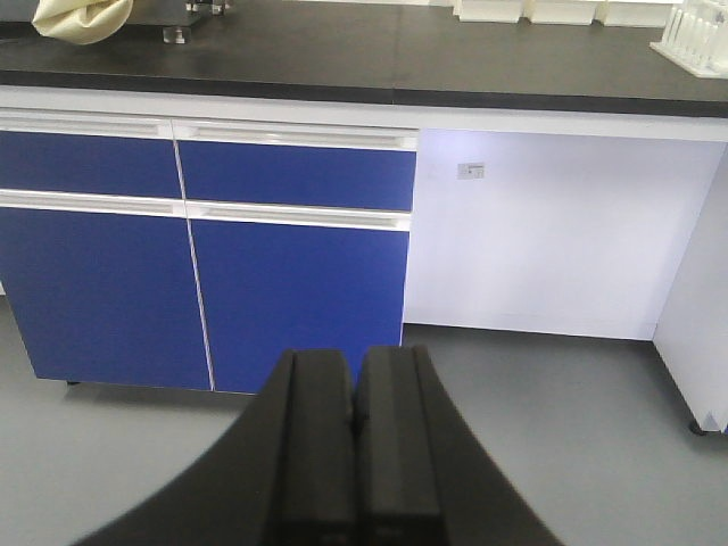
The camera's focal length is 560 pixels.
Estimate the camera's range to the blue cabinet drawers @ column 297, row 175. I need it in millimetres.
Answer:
About 928mm from the camera.
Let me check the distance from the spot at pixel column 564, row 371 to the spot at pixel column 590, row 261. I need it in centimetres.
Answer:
Around 26.5cm.
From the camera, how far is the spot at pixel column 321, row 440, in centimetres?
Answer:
I'd say 8.6cm.
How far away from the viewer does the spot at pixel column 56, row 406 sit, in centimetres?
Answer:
Roughly 123.6cm from the viewpoint.
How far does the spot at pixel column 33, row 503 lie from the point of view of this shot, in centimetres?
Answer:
Its depth is about 104.1cm.
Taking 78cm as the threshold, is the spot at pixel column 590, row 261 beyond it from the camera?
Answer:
Yep
